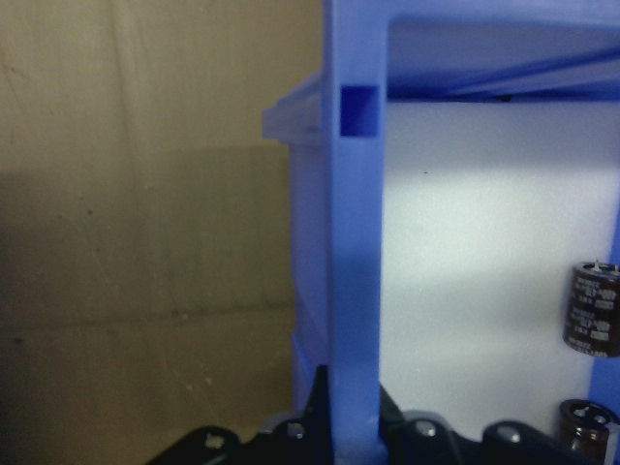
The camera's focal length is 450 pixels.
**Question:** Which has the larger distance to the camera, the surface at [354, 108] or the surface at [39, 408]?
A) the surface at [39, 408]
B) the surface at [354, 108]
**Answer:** A

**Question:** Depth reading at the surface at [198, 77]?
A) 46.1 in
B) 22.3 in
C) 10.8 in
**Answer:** C

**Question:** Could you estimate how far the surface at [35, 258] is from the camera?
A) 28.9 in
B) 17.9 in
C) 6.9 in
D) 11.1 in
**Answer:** D

